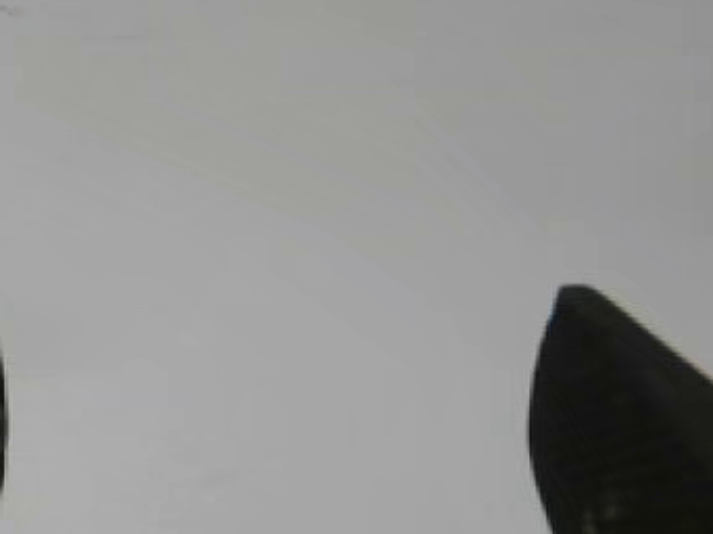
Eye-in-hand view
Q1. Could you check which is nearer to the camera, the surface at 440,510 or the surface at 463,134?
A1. The surface at 440,510 is closest.

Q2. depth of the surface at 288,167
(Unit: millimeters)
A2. Depth: 388 mm.

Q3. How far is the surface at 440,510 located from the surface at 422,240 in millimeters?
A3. About 98 mm.

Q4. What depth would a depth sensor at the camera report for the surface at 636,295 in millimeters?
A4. Its depth is about 373 mm.

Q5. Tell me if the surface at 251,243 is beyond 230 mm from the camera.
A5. yes

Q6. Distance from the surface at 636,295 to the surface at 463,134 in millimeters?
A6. Roughly 90 mm in a straight line.

